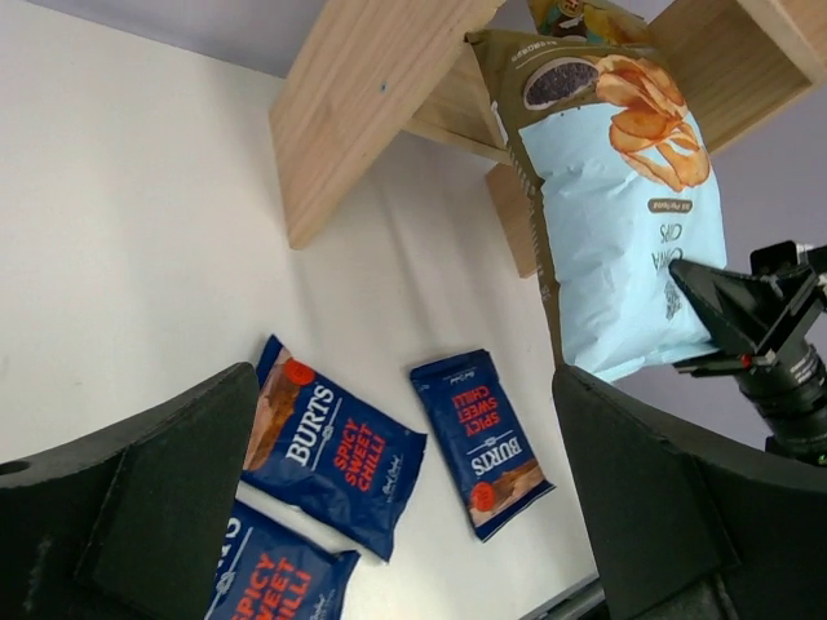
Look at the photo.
quick check: the light blue chips bag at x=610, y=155 left or right of the tool tip
A. left
B. right
B. right
Compute the distance along the gripper's forward axis from the finger tips to the light blue chips bag.
A. 105 millimeters
B. 671 millimeters
C. 362 millimeters
D. 195 millimeters
D. 195 millimeters
